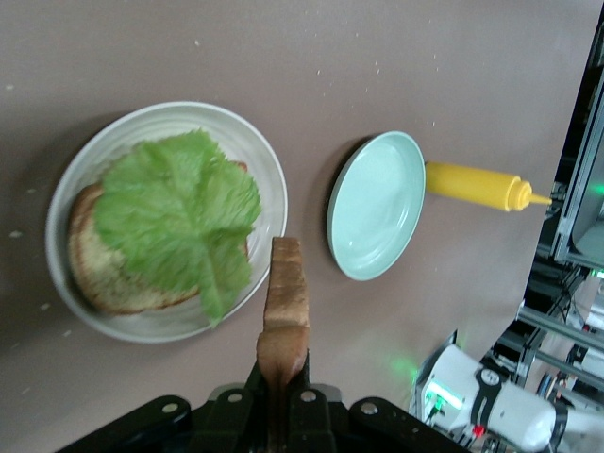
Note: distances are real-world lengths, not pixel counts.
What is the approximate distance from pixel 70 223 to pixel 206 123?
0.408 ft

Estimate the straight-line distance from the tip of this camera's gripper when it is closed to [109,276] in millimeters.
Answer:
171

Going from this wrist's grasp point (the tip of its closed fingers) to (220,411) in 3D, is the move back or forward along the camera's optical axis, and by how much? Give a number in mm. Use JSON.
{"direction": "back", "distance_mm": 55}

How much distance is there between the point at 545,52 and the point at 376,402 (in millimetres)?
987

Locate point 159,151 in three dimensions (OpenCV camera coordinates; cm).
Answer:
(-10.9, -5.9, 27.1)

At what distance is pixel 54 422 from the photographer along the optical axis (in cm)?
29.3

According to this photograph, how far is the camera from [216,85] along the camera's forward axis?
0.306 meters

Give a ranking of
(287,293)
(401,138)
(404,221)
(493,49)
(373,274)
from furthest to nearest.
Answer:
(493,49) > (404,221) > (373,274) > (401,138) > (287,293)

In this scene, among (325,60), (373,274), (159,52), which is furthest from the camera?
(373,274)

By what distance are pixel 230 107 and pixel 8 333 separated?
0.239 m

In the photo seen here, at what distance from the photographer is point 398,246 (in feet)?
1.827

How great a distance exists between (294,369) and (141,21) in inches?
10.11

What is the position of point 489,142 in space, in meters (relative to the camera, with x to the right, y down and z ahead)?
(0.374, -0.180, 0.739)

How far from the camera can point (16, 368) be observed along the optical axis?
26.3 cm

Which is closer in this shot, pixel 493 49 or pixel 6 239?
pixel 6 239

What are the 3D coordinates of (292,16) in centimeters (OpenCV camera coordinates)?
(-1.2, -19.8, 33.6)

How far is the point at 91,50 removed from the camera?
23.9 centimetres

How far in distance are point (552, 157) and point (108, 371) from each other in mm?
1295

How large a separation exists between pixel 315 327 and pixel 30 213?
0.362 meters

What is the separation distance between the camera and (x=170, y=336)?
1.041ft

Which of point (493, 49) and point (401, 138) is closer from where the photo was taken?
point (401, 138)

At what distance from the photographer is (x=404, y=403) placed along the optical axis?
83.9cm

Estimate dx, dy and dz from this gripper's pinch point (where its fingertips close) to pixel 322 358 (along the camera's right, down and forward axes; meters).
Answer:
(0.036, 0.127, 0.377)

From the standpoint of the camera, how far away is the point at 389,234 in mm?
552

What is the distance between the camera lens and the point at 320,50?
371mm

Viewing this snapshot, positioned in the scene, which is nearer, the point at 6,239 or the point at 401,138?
the point at 6,239

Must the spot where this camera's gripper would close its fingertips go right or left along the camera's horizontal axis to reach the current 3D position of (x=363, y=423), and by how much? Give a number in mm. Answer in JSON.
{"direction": "right", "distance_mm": 27}
